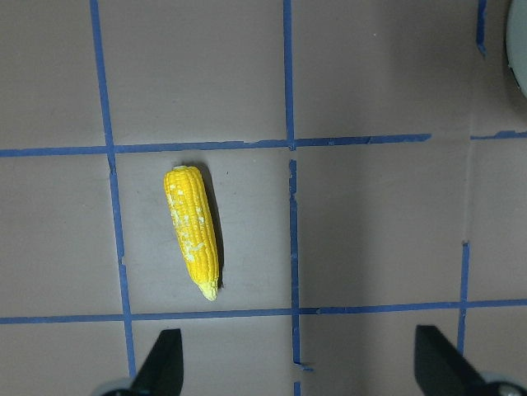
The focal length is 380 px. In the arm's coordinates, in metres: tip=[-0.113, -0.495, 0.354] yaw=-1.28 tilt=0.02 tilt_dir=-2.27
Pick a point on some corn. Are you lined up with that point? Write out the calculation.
Corn: pixel (184, 181)
Spot straight below the gripper: (273, 207)
Offset right in the picture ≈ -0.109 m
Offset up in the picture ≈ 0.040 m
Picture right, in the arm's axes = (cos(yaw), sin(yaw)) = (cos(-1.28), sin(-1.28)) = (0.287, -0.958)
Picture up, in the arm's axes = (-sin(yaw), cos(yaw)) = (0.958, 0.287)
Move = offset right * picture right + offset up * picture up = -0.109 * (0.287, -0.958) + 0.040 * (0.958, 0.287) = (0.007, 0.116) m
Target = tip + move = (-0.113, -0.495) + (0.007, 0.116) = (-0.106, -0.379) m
Distance to move = sqrt(0.007^2 + 0.116^2) = 0.116 m
Lined up (within 0.02 m)? 0.116 >= 0.02, so no
